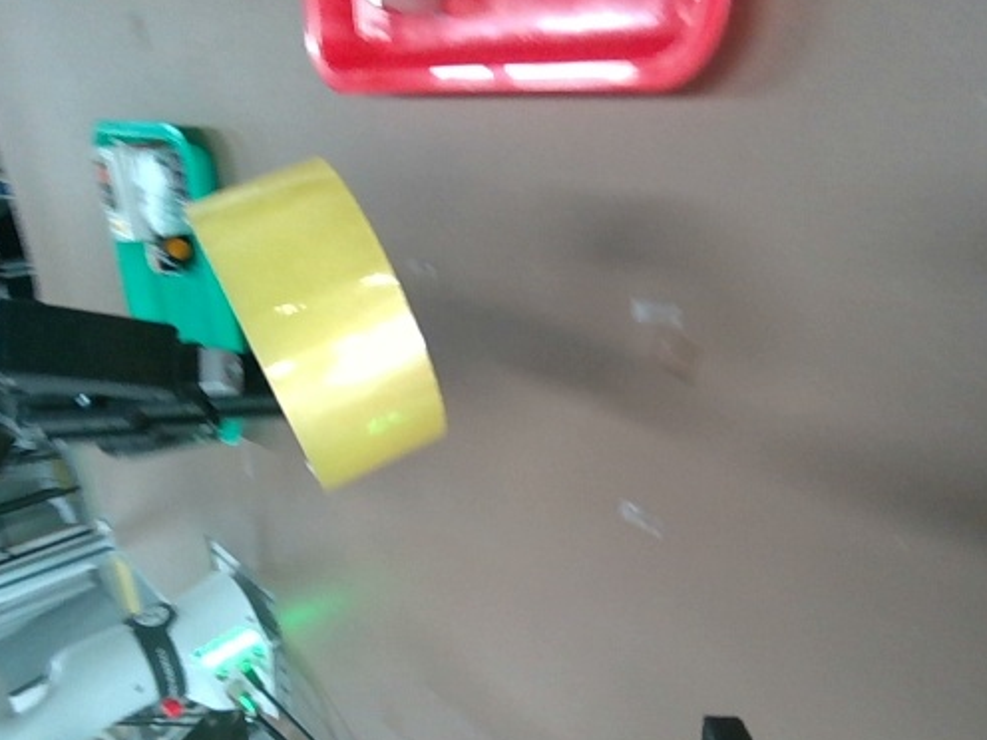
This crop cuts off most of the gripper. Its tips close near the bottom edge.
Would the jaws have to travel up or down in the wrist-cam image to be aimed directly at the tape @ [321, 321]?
up

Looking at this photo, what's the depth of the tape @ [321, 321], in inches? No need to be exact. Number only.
11

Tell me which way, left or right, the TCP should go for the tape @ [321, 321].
left

